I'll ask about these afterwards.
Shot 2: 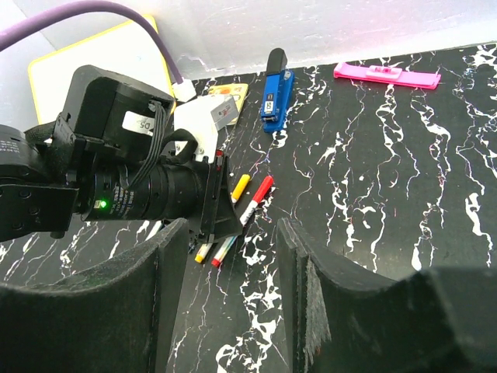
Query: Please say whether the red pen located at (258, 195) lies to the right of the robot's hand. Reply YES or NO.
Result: YES.
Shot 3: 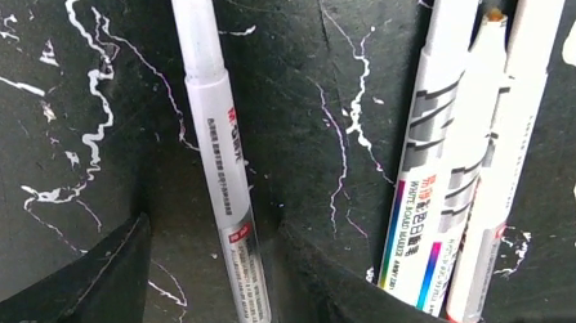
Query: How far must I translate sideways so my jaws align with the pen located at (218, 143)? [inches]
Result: Right: 0.1 inches.
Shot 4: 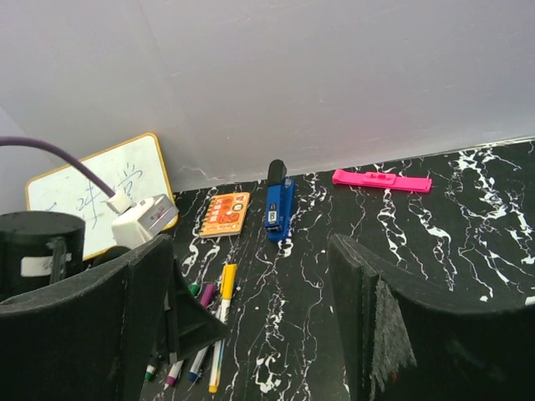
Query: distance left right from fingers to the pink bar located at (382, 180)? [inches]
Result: Right: 7.9 inches.
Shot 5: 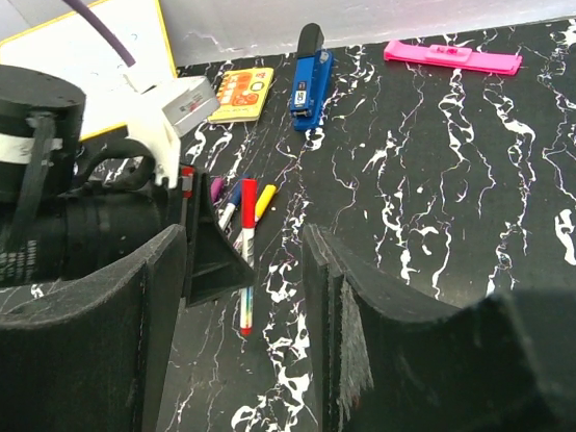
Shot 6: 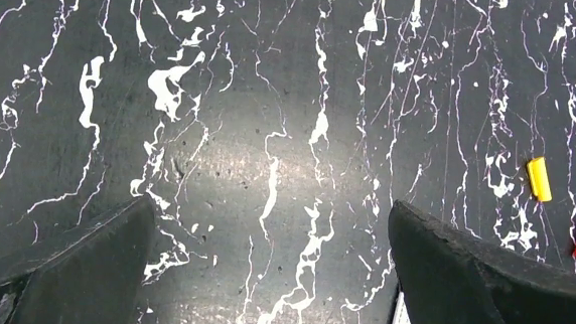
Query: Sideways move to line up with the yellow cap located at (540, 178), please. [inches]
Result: Right: 10.1 inches.
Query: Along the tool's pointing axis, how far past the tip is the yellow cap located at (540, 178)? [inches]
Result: 5.7 inches.
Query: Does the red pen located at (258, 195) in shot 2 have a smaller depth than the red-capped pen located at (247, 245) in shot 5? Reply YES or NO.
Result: NO.
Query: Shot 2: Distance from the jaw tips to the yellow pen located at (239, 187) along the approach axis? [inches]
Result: 7.8 inches.
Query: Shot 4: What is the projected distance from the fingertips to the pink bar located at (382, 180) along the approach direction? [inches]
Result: 11.3 inches.
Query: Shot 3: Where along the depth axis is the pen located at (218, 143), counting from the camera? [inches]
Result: 4.7 inches.
